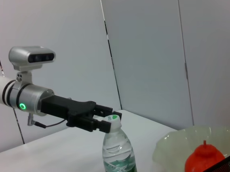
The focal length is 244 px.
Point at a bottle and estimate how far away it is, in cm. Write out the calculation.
Position in the image: (119, 155)
Edges: (102, 151), (131, 146)
Size in the image = √((131 − 102)² + (151 − 146)²) = 29 px
True size ≈ 5.6 cm
Depth = focal length × true size / size in the image = 244 × 5.6 / 29 = 47.1 cm
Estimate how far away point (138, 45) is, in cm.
83.4
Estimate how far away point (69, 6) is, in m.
0.916
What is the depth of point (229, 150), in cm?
56.5
